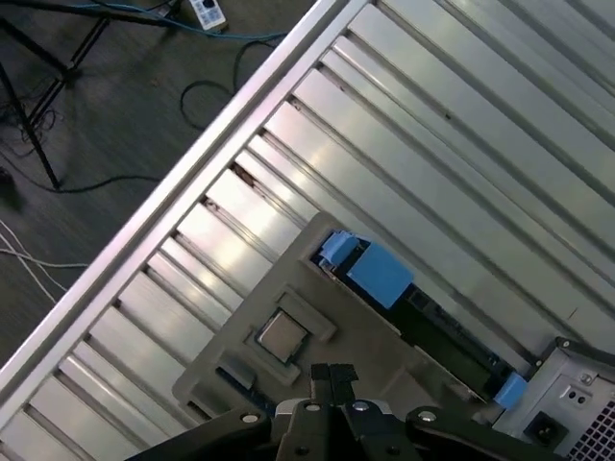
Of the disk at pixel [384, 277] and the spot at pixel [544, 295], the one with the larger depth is the spot at pixel [544, 295].
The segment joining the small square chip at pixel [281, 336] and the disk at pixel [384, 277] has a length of 163 millimeters.
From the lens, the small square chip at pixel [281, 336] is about 318 millimeters away.
